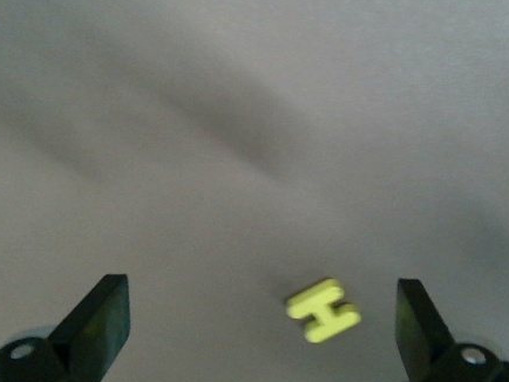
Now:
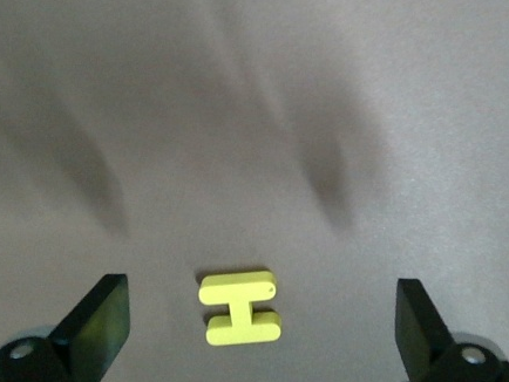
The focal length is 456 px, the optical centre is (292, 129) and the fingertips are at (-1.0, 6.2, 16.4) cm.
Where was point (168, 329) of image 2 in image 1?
[273, 338]
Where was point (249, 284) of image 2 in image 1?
[320, 293]
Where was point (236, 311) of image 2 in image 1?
[319, 314]
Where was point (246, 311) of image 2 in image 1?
[327, 311]
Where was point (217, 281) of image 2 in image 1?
[296, 300]
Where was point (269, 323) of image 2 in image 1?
[347, 313]
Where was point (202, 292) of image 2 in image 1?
[288, 310]
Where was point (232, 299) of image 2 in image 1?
[313, 307]
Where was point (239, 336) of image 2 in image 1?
[331, 330]
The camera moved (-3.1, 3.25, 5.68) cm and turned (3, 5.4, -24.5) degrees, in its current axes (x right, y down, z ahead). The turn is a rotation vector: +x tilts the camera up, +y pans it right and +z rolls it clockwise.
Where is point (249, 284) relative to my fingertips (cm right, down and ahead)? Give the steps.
Match in image 1: (320, 293)
Lens distortion: small
With the camera's turn undone = (320, 293) rotated by (-3, -5.4, 24.5) degrees = (201, 308)
Shift in x = 201 - 249 = -48 px
Pixels from centre = 201 - 292 = -91 px
Depth = (focal length × move right - pixels from centre × move ahead) / shift = (456 × (-3.1) - (-91) × 5.68) / (-48) = (-1413.6 - (-516.88)) / (-48) = -896.72 / (-48) = 18.7 cm
Right of the camera = (x - centre x) × depth / focal length = (249 - 292) × 18.7 / 456 = -1.8 cm
Down from the camera = (y - centre y) × depth / focal length = (284 - 129) × 18.7 / 456 = 6.4 cm
Offset = (right, down, depth) - fingertips = (-1.8, 6.4, 18.7) - (-1.0, 6.2, 16.4) = (-0.8, 0.2, 2.3) cm
Between the fingers? no
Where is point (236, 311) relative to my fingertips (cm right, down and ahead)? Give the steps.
Match in image 1: (319, 314)
Lens distortion: small
With the camera's turn undone = (319, 314) rotated by (-3, -5.4, 24.5) degrees = (191, 328)
Shift in x = 191 - 236 = -45 px
Pixels from centre = 191 - 292 = -101 px
Depth = (focal length × move right - pixels from centre × move ahead) / shift = (456 × (-3.1) - (-101) × 5.68) / (-45) = (-1413.6 - (-573.68)) / (-45) = -839.92 / (-45) = 18.7 cm
Right of the camera = (x - centre x) × depth / focal length = (236 - 292) × 18.7 / 456 = -2.3 cm
Down from the camera = (y - centre y) × depth / focal length = (311 - 129) × 18.7 / 456 = 7.5 cm
Offset = (right, down, depth) - fingertips = (-2.3, 7.5, 18.7) - (-1.0, 6.2, 16.4) = (-1.3, 1.3, 2.3) cm
Between the fingers? no
